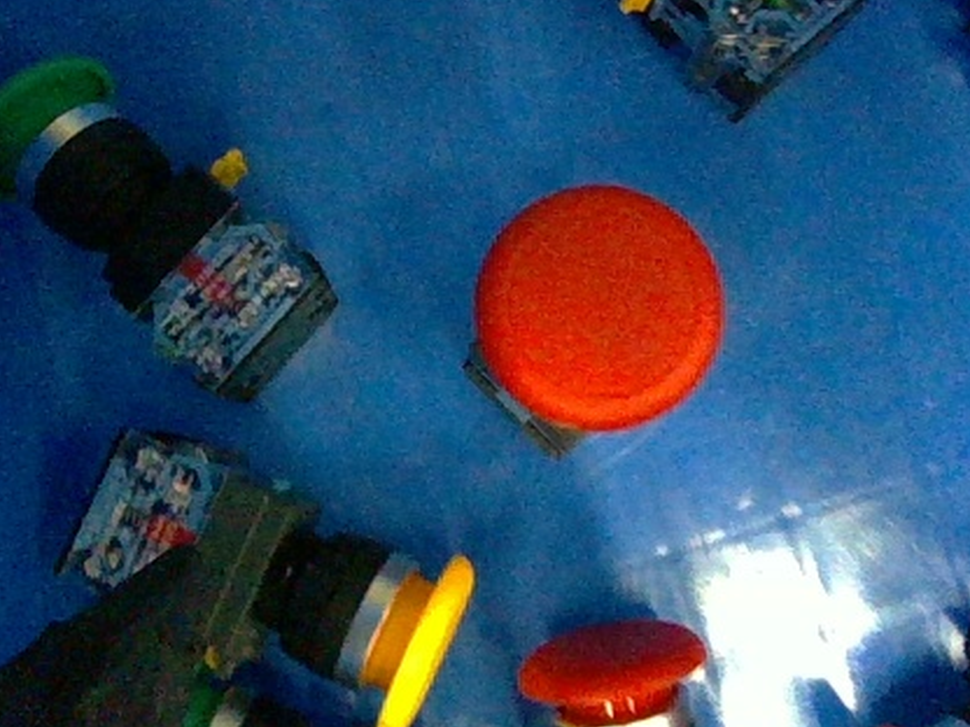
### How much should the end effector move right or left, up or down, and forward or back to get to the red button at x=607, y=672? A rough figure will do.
Right 11 mm, down 62 mm, forward 46 mm

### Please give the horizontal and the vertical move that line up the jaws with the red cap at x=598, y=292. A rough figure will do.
Right 6 mm, up 12 mm

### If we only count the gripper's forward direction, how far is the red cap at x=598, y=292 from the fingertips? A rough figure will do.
49 mm

